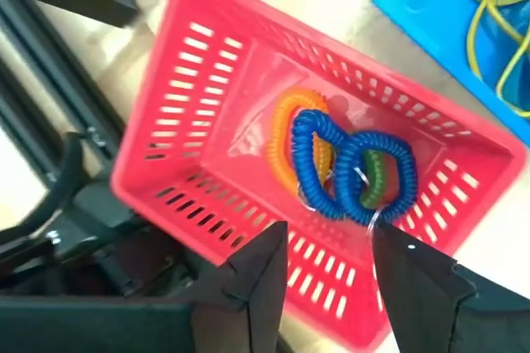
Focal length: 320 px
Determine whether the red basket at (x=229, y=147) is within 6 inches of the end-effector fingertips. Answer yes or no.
yes

